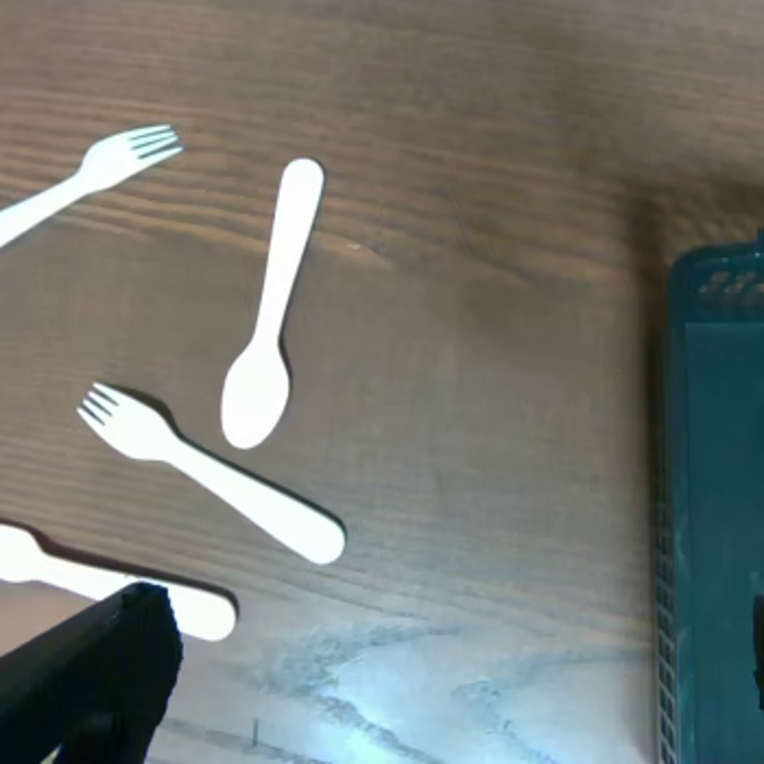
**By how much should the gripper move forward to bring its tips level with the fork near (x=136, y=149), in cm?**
34.1

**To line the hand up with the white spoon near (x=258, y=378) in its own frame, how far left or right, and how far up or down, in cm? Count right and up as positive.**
-10.4, -9.7

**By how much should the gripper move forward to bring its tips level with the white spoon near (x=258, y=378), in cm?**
26.7

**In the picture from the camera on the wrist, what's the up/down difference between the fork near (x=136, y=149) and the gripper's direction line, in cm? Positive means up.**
1.0

